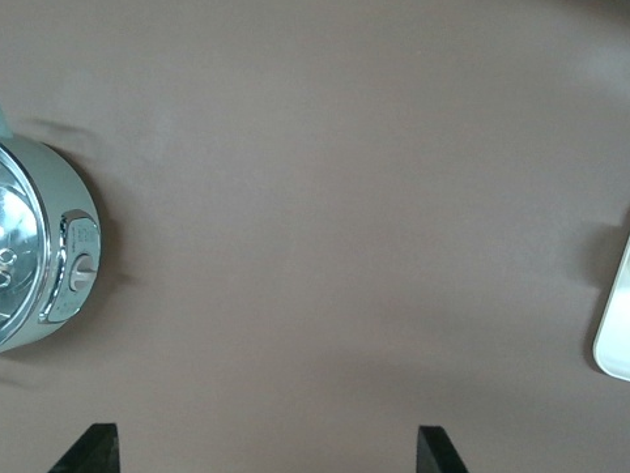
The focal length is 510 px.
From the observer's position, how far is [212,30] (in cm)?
60.1

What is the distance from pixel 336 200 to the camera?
60.5 cm

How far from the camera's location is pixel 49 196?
491 millimetres

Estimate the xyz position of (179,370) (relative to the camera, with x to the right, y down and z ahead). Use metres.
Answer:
(-0.165, 0.163, 0.605)

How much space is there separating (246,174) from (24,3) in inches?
13.09

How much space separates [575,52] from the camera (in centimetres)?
60.6

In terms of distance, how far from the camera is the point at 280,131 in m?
0.603

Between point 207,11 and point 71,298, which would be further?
point 207,11

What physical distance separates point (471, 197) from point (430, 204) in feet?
0.158

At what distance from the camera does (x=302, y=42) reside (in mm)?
603

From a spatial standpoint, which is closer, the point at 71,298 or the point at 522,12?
the point at 71,298

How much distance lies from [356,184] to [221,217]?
0.164m

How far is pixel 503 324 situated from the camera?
607 mm

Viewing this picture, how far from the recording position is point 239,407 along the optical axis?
1.987 feet

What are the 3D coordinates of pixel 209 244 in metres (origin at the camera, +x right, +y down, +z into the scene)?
(-0.126, 0.011, 0.604)

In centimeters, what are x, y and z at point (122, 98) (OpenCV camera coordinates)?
(-22.9, -16.3, 60.1)

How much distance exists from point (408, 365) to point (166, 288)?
30.6 cm

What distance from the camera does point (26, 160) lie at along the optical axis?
0.490 m

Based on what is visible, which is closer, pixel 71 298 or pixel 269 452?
pixel 71 298

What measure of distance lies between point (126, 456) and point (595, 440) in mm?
575

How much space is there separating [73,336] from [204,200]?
23.2cm
